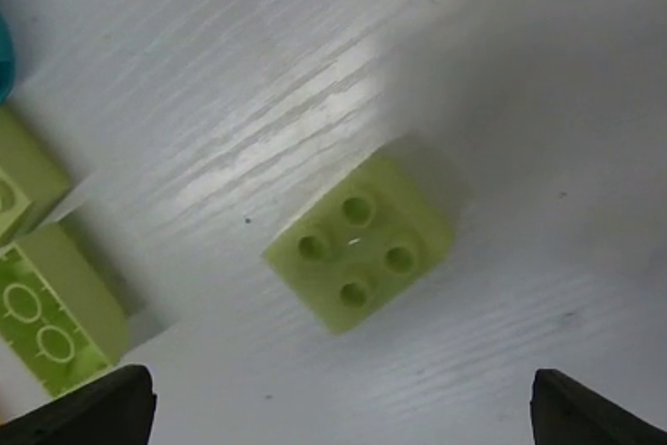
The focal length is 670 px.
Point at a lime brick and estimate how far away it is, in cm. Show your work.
Location: (374, 234)
Edge pixels: (302, 300), (421, 193)
Apparent span = sqrt((421 - 302)^2 + (300 - 193)^2) = 160 px
Real span: about 4.3 cm
Depth = focal length * real span / apparent span = 670 * 4.3 / 160 = 18.0 cm
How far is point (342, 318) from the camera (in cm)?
18.0
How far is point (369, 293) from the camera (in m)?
0.17
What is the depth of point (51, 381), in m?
0.21
